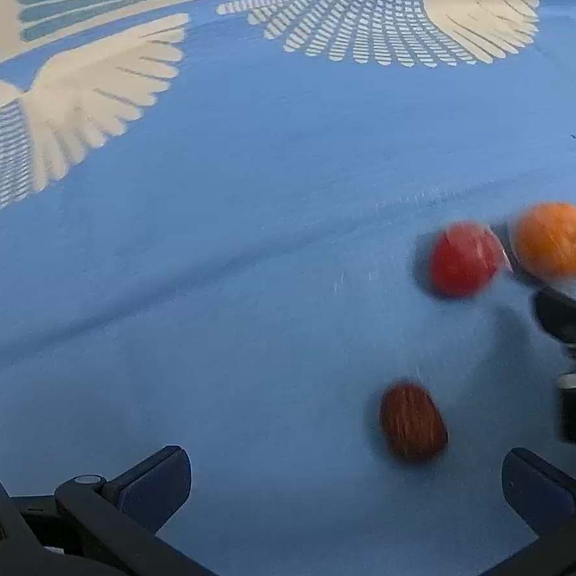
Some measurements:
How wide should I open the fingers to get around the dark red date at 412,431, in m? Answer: 0.022 m
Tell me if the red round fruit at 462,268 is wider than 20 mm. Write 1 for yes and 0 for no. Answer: 1
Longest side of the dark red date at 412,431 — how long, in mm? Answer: 31 mm
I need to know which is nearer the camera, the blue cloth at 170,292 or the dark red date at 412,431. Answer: the dark red date
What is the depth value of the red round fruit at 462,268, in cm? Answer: 19.1 cm
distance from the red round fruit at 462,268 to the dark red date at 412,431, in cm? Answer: 7.0 cm
